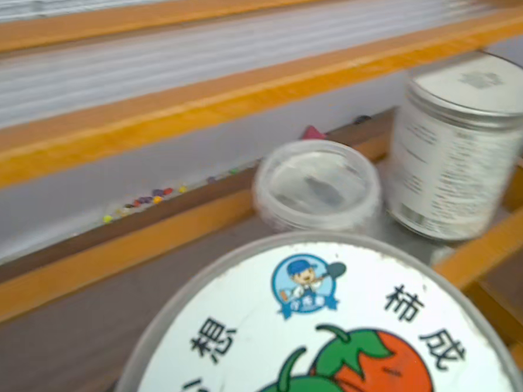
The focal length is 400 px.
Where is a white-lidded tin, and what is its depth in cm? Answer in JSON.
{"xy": [460, 129], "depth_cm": 22.9}
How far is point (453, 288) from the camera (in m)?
0.086
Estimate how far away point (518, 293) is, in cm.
43.4
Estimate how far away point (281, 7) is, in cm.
21.8
